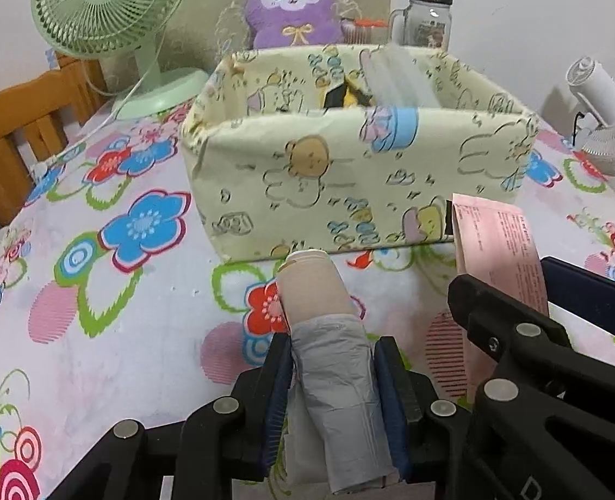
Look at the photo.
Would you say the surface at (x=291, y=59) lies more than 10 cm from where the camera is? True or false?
True.
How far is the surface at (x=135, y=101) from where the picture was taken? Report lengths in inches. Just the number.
16.3
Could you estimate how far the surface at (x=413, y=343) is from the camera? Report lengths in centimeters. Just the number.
16.9
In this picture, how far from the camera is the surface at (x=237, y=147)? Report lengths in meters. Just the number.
0.144
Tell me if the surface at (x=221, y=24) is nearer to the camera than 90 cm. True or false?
True.
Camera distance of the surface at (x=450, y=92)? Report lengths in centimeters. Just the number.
23.5
